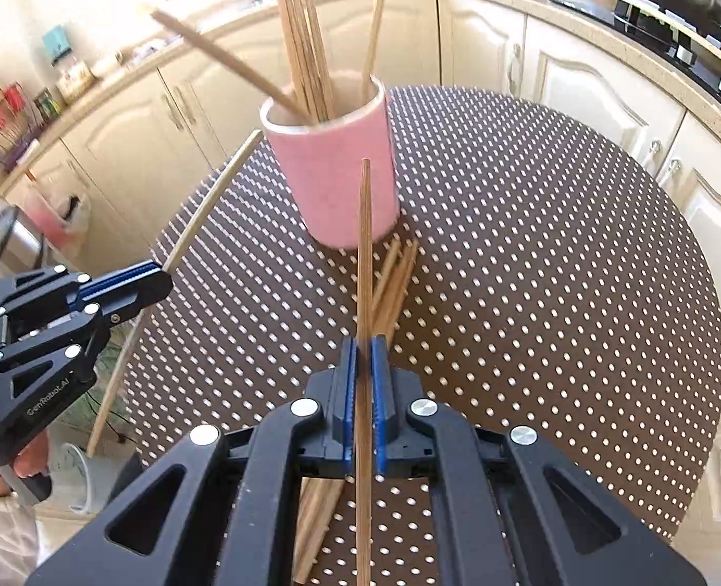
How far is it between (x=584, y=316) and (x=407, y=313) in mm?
127

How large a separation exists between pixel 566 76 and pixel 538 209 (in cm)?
45.7

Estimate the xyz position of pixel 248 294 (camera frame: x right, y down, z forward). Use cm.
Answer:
(-8.6, 0.2, 23.4)

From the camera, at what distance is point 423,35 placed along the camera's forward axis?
28.58 inches

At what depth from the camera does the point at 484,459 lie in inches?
2.63

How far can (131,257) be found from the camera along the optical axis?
3.557 ft

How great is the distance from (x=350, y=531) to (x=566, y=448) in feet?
0.442

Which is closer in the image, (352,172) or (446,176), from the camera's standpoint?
(352,172)

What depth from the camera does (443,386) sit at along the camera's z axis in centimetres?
18.1

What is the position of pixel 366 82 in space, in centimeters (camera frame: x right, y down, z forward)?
(0.3, -13.1, 16.9)

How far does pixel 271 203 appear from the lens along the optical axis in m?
0.276

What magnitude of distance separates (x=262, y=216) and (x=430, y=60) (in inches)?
36.15

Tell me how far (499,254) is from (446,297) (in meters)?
0.052

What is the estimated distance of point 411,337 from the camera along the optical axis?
0.659 ft

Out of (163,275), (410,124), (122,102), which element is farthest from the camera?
(122,102)

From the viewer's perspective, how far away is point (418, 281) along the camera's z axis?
0.216 metres

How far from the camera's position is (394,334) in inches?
7.94

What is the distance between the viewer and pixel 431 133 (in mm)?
288

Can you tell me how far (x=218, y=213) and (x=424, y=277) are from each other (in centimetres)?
20.5

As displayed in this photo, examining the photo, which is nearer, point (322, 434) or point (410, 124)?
point (322, 434)

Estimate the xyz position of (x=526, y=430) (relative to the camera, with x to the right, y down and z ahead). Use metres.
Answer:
(0.041, 0.036, 0.067)

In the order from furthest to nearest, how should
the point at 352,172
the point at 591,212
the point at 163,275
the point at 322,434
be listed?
the point at 591,212 > the point at 352,172 > the point at 163,275 > the point at 322,434
